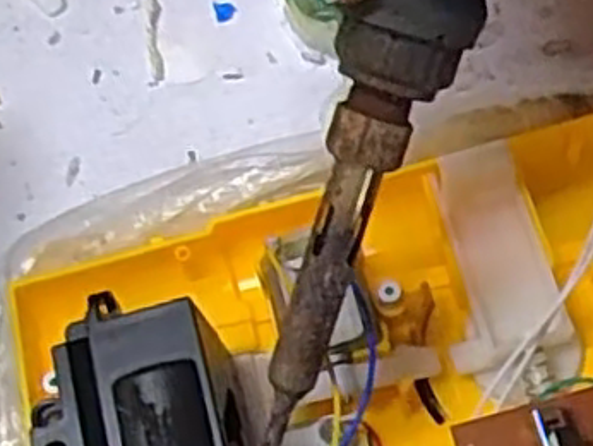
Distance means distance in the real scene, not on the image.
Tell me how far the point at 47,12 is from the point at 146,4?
2.8 cm

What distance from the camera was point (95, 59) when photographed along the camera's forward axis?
0.980 feet

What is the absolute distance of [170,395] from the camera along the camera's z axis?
18.2cm

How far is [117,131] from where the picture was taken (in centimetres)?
28.9

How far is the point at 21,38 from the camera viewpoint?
30.4 centimetres

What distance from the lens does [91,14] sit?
12.01 inches

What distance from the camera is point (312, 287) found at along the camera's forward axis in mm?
179

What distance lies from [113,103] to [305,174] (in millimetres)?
86

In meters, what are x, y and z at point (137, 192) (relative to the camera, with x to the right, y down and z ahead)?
(-0.035, -0.007, 0.240)

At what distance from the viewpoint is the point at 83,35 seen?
0.303 m

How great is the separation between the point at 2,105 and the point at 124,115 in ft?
0.108

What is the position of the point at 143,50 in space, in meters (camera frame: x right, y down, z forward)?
(-0.042, -0.047, 0.298)

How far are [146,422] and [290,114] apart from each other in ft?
0.409

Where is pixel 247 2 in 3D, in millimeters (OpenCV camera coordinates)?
(-13, -61, 303)

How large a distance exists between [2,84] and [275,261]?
0.119m

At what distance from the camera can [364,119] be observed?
169 millimetres

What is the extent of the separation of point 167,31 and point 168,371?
14.0cm

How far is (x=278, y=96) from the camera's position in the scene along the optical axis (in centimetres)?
28.9
